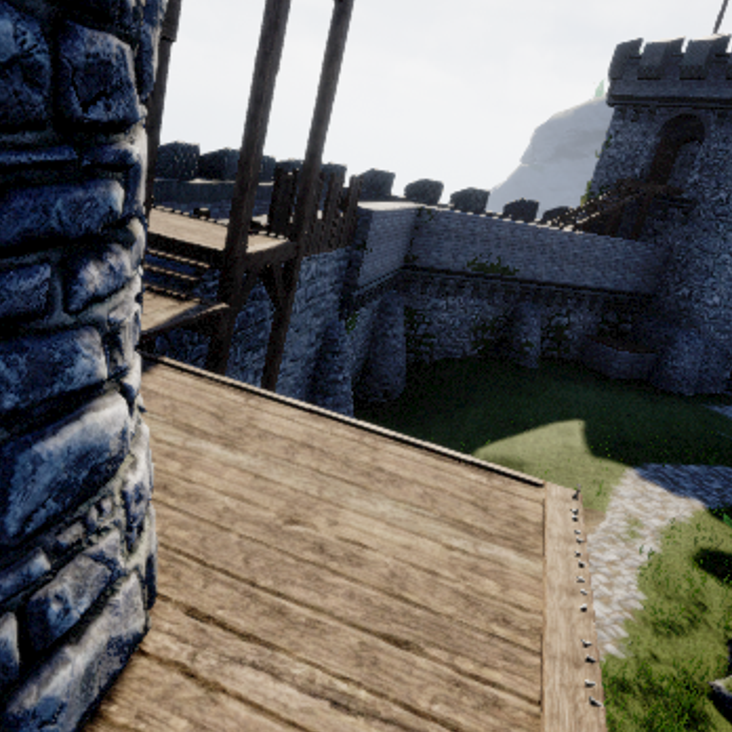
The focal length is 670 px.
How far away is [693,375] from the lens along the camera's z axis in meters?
37.1

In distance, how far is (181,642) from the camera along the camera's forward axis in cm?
328

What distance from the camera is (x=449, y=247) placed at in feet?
102

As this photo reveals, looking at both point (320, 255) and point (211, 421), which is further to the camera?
point (320, 255)

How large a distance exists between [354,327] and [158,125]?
18.5 m

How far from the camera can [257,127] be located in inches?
390

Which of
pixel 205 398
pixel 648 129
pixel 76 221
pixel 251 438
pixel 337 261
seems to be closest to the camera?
pixel 76 221

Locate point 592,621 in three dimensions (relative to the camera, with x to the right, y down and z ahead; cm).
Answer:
(135, 157, 440)

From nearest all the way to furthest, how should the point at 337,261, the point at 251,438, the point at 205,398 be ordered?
the point at 251,438 < the point at 205,398 < the point at 337,261

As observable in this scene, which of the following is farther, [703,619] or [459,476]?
[703,619]

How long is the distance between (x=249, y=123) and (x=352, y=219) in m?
11.5

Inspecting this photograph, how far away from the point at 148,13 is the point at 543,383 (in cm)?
3187

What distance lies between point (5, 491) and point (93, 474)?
467mm

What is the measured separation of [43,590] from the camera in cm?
250

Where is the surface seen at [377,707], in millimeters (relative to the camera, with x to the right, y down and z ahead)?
(31, 1633, 3264)

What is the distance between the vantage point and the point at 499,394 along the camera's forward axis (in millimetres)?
30795

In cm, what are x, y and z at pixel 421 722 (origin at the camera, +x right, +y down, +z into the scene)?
(24, 168, 326)

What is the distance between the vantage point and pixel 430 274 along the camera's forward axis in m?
31.2

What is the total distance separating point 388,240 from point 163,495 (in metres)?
21.7

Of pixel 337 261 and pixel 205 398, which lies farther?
pixel 337 261

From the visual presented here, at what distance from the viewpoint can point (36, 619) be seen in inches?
97.0

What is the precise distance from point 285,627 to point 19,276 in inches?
91.7

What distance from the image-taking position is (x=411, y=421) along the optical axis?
28719 mm
